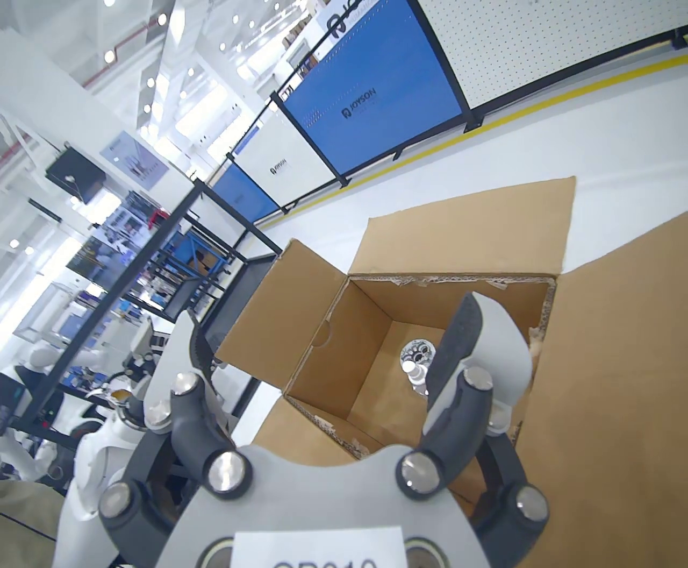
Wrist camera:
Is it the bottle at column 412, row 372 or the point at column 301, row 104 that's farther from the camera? point at column 301, row 104
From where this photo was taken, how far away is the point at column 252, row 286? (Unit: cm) 91.1
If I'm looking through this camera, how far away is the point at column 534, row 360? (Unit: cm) 21.4
